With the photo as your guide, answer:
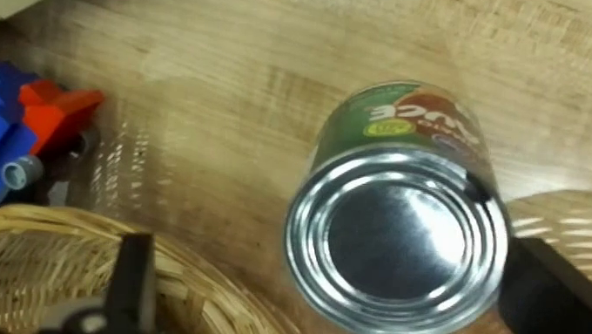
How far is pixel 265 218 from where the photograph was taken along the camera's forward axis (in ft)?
0.941

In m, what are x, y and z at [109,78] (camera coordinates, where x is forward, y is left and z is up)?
(0.275, 0.082, 0.039)

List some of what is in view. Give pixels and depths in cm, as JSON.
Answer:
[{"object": "upright can", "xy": [399, 224], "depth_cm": 18.2}]

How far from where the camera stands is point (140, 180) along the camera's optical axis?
11.47 inches

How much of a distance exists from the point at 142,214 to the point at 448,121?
0.502 feet

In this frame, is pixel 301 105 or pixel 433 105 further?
pixel 301 105

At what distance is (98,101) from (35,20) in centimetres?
4.9

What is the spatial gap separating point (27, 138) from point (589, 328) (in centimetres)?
20.1

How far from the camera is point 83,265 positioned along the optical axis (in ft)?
0.980

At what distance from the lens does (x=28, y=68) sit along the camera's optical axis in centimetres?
28.0

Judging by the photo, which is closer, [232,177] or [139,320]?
[139,320]

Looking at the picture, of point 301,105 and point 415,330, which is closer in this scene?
point 415,330

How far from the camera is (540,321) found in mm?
151

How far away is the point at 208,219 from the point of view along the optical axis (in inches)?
11.50

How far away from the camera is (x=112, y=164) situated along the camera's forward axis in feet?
0.954

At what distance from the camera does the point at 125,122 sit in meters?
0.282

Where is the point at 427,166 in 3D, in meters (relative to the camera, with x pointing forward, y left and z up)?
(0.178, -0.035, 0.000)

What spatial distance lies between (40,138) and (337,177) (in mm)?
127
